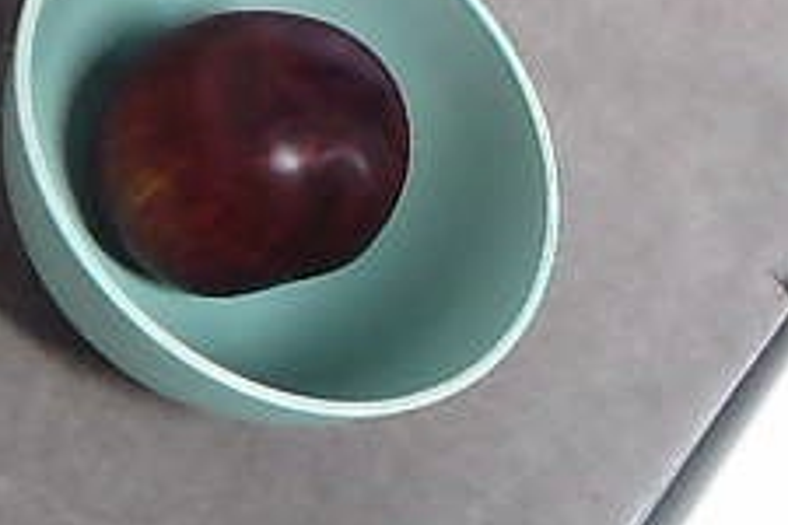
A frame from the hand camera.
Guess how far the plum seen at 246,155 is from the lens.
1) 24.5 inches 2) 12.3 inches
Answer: 2
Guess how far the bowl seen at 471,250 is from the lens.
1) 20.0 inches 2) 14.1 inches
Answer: 2
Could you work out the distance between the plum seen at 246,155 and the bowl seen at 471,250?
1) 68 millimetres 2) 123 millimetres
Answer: 1
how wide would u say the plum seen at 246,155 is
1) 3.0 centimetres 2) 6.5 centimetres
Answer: 2
